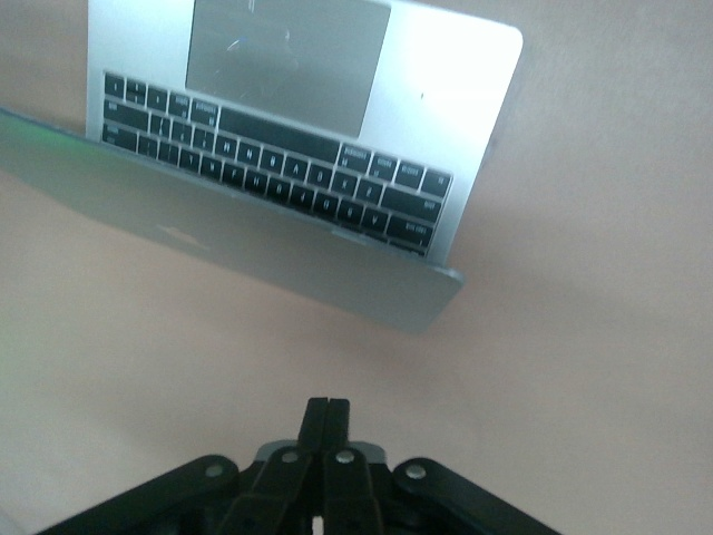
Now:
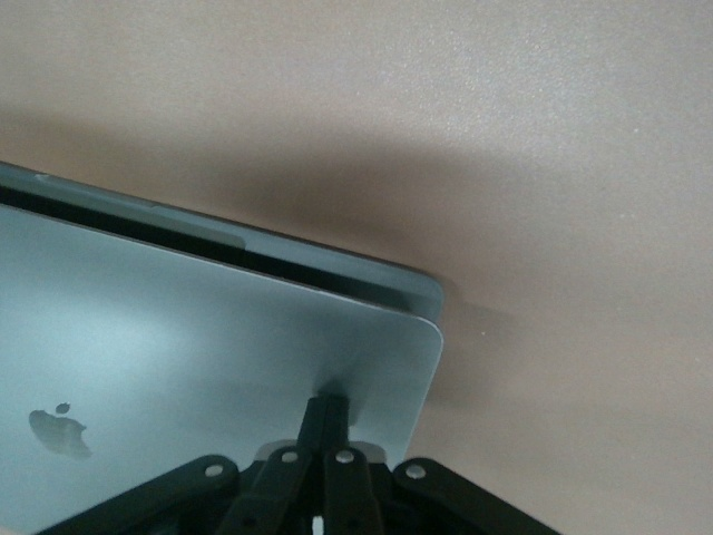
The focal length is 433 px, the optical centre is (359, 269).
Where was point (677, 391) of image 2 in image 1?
[679, 119]
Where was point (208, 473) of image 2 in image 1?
on the gripper
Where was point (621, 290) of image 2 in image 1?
[643, 39]
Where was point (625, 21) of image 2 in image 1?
out of view
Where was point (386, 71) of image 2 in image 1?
out of view
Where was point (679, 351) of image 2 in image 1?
[682, 86]
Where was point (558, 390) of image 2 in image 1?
[594, 122]
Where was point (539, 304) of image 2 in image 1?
[585, 53]
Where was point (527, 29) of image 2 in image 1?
out of view
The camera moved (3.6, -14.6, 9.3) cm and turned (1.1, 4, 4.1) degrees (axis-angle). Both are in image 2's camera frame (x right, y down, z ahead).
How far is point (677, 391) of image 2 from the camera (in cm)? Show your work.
Same point in image 1: (679, 119)
Lens distortion: small
With the camera's turn undone = (679, 119) rotated by (-1.1, -4, -4.1) degrees = (622, 115)
Disparity in y = 115 − 391 = -276 px
Pixels from centre = 115 − 269 = -154 px
Depth = (focal length × move down − pixels from centre × move ahead) / disparity = (433 × (-14.6) − (-154) × 9.3) / (-276) = (-6321.8 − (-1432.2)) / (-276) = -4889.6 / (-276) = 17.7 cm
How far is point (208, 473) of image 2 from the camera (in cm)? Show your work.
Same point in image 1: it moves with the camera, so can't triangulate
Depth ≈ 10.8 cm
